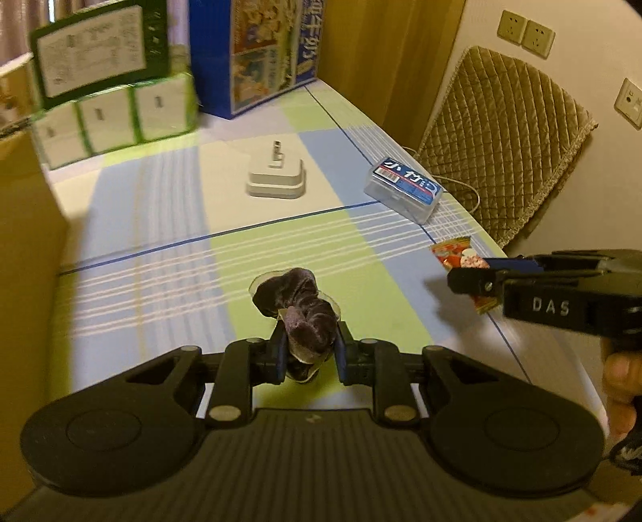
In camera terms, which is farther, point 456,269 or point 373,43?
point 373,43

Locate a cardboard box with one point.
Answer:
[24,224]

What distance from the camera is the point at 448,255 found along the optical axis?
8.34 inches

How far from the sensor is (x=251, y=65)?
15.74 inches

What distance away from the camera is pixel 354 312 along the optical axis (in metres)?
0.244

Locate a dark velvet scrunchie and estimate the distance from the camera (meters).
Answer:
(299, 309), 0.147 meters

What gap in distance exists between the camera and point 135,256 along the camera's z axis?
0.250 meters

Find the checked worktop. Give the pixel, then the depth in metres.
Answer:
[161, 224], 0.279 metres

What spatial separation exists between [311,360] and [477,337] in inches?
7.33

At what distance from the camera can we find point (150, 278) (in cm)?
23.9

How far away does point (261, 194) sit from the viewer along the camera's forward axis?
0.318 meters

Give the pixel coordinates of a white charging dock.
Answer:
[276,177]

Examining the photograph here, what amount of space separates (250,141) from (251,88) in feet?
0.396

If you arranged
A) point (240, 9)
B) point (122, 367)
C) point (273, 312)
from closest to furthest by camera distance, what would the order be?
point (273, 312) → point (122, 367) → point (240, 9)

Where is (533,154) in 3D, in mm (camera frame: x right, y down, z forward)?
(527, -240, 545)

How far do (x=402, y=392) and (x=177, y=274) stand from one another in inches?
8.99

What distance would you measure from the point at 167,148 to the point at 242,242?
0.213 m

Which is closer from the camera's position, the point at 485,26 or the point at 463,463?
the point at 463,463

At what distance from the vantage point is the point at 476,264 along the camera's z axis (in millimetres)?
196

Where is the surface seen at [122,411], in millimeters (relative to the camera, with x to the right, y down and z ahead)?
(-44, 36, 52)

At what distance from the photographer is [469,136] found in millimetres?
705

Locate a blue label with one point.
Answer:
[403,193]
